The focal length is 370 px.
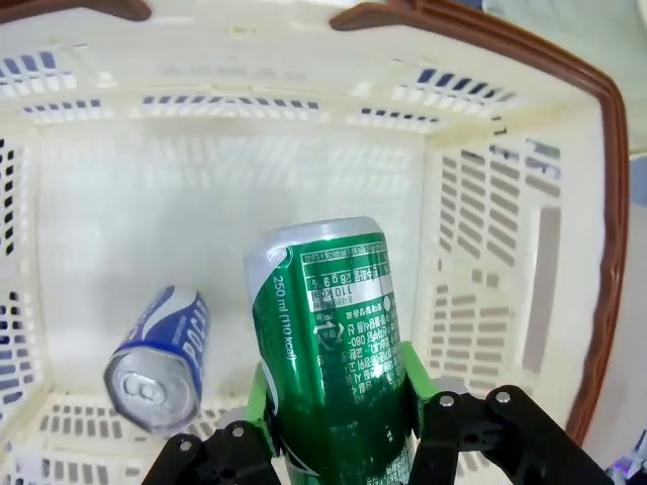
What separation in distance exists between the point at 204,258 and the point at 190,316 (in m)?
0.07

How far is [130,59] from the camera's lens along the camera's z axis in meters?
0.14

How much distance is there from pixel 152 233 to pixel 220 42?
18.7cm

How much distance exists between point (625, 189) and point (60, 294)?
0.41 meters

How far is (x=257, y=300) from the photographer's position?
4.40 inches

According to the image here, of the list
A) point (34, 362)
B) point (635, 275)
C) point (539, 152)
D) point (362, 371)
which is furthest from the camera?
point (635, 275)

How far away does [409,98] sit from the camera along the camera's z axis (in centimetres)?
21.1

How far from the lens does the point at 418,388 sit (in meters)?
0.11

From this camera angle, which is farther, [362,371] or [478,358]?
[478,358]

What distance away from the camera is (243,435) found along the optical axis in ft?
0.32

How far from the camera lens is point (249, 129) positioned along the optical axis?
0.28 metres

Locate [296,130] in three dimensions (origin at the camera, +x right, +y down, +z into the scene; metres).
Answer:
(-0.023, -0.098, 0.293)

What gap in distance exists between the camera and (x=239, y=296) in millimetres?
298

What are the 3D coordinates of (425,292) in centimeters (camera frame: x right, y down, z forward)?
(9.4, 4.0, 33.0)

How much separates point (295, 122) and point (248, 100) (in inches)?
2.79

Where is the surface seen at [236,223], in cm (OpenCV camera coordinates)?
(-7.2, -2.1, 29.1)

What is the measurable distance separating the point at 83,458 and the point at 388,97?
316mm

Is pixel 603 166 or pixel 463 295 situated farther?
pixel 463 295

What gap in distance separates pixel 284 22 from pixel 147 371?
16.5 centimetres

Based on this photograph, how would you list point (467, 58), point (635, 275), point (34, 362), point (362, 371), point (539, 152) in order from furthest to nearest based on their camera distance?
1. point (635, 275)
2. point (34, 362)
3. point (539, 152)
4. point (467, 58)
5. point (362, 371)

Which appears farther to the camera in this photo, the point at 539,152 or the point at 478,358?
the point at 478,358

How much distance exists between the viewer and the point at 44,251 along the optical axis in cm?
24.8

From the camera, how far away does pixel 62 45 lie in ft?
0.35
